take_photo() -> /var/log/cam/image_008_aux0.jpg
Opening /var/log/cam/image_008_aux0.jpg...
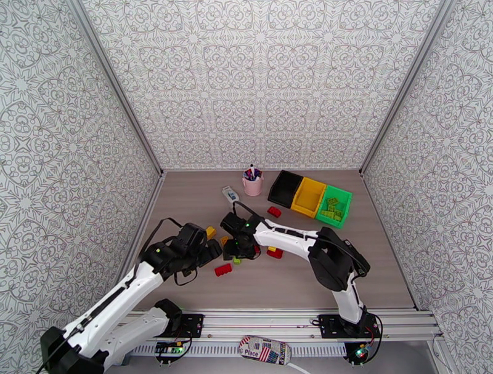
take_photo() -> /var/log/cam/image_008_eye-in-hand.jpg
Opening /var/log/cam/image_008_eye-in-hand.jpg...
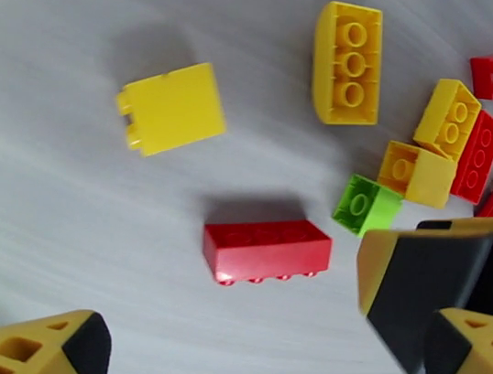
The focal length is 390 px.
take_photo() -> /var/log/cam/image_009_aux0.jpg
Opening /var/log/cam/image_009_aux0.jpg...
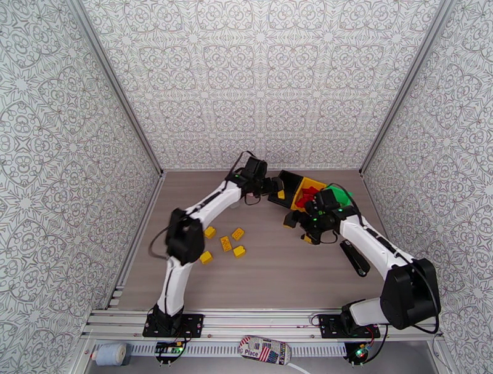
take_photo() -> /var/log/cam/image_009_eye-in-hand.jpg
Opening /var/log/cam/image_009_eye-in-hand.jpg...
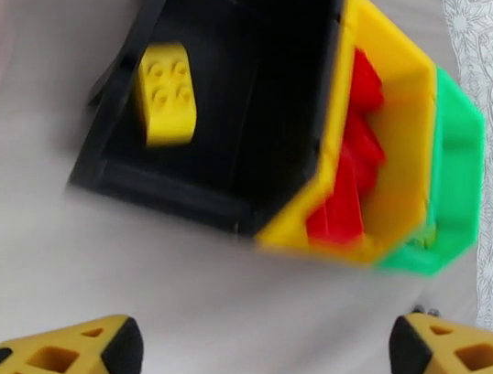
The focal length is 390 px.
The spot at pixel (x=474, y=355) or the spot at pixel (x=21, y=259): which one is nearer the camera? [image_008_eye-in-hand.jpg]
The spot at pixel (x=474, y=355).
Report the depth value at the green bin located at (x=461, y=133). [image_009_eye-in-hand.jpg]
Approximately 36.9cm.
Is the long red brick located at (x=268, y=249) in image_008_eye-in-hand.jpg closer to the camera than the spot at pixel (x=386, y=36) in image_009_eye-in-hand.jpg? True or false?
True.
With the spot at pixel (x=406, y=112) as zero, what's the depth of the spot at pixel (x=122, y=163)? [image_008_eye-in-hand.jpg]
Approximately -4.6cm.
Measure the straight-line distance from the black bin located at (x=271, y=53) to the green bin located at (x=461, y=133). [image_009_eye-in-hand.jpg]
Approximately 24.3cm.
